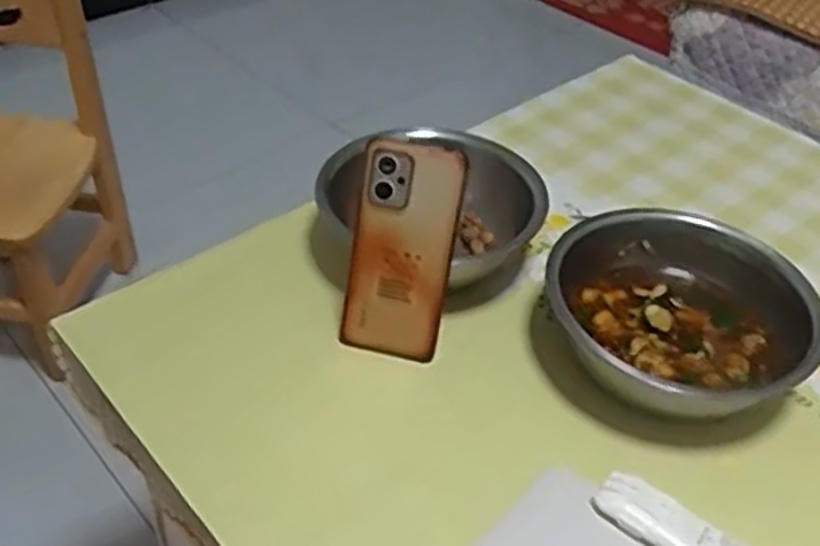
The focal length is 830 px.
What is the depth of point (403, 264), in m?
0.619
